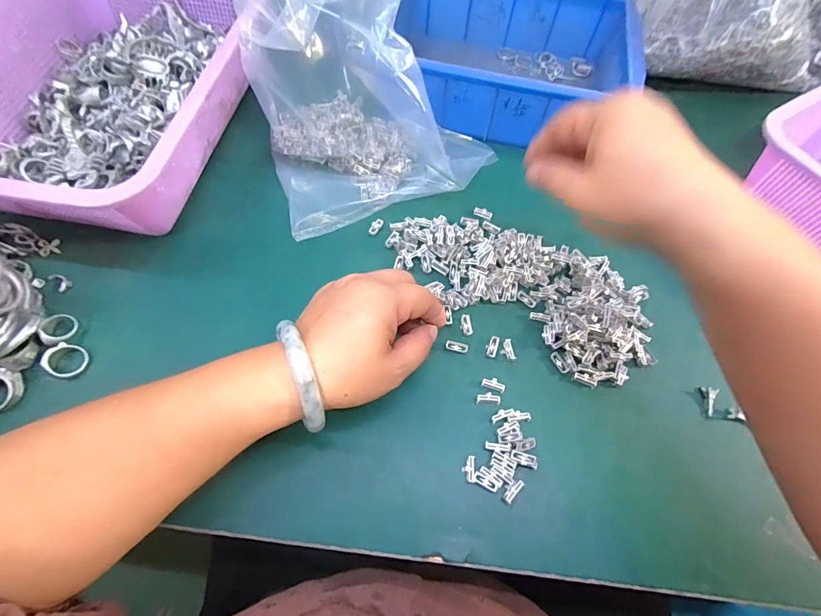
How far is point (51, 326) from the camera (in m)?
0.283
